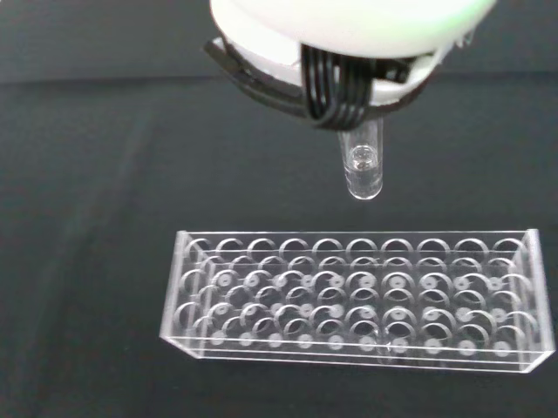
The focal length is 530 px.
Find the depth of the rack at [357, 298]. approximately 42.2 cm
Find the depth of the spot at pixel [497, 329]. approximately 39.3 cm
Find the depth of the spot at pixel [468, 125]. approximately 47.5 cm
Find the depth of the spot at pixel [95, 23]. approximately 62.6 cm
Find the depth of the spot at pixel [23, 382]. approximately 44.8 cm
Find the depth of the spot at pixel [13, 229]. approximately 52.0 cm
